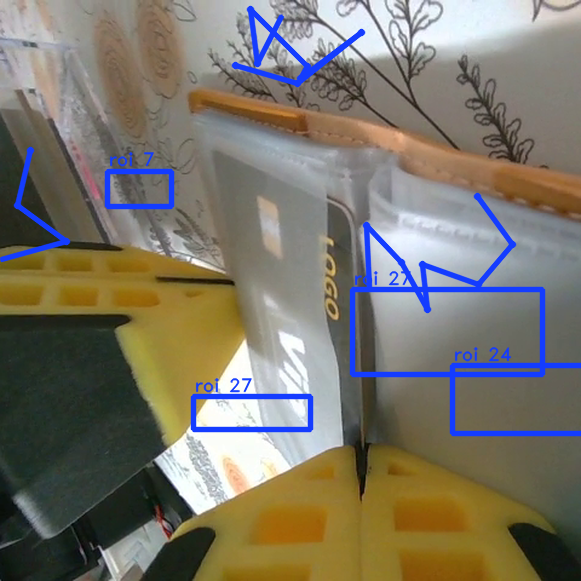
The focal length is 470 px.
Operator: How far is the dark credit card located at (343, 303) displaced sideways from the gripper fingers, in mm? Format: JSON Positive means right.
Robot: {"right_mm": -3}
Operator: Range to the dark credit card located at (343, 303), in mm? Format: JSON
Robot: {"result_mm": 85}
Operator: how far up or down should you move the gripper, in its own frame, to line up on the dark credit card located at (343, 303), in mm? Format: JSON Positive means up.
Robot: {"up_mm": 34}
